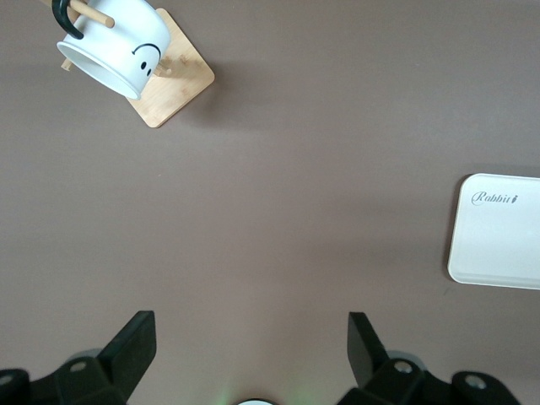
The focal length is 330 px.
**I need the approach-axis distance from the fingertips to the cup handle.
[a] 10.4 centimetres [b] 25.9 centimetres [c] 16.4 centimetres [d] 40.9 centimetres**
[c]

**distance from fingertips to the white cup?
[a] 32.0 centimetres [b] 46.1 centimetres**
[a]

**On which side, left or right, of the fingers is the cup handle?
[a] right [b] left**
[b]

